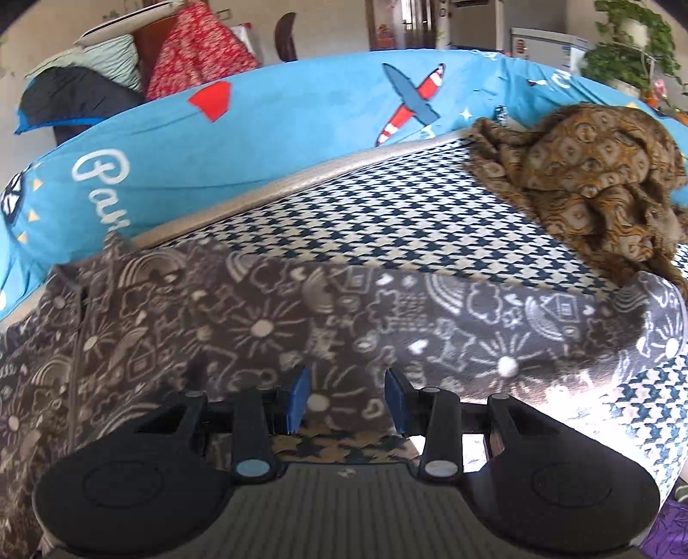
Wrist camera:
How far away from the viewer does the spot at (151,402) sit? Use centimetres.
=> 19.6
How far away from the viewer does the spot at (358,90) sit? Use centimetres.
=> 40.7
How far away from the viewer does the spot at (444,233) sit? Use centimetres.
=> 31.0
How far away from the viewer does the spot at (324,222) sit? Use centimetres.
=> 34.2
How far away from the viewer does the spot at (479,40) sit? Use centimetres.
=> 140.9
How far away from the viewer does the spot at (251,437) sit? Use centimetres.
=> 6.7
